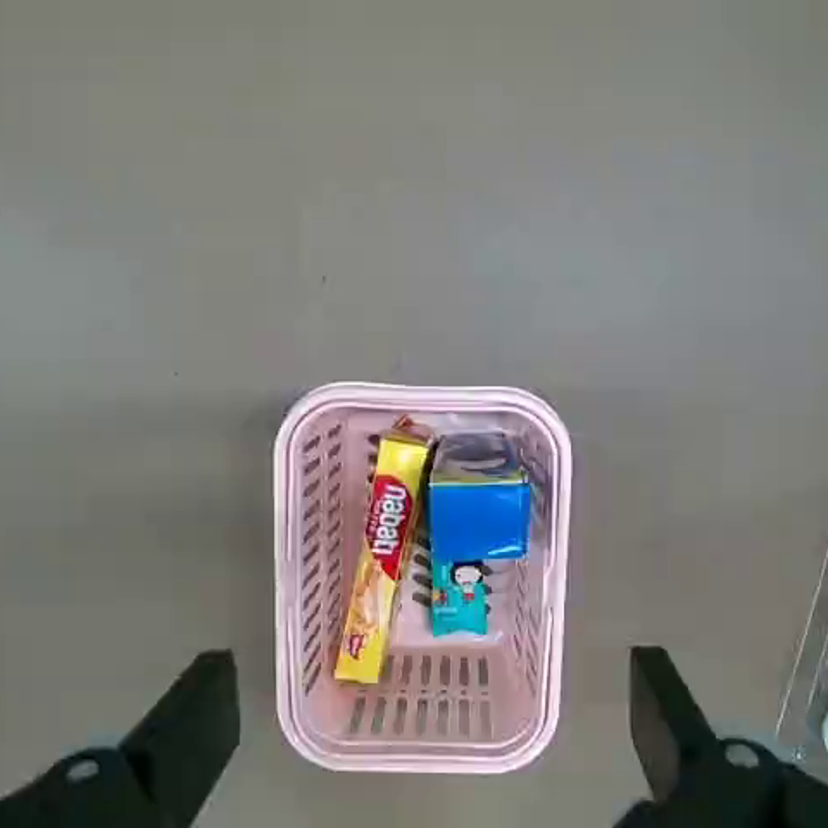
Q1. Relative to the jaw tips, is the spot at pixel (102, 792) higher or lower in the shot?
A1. lower

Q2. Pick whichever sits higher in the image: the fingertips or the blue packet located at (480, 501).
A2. the blue packet located at (480, 501)

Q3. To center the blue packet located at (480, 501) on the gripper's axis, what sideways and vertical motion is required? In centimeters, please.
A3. 1.0 right, then 3.1 down

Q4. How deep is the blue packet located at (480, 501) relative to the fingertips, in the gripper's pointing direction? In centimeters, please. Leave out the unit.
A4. 27.3

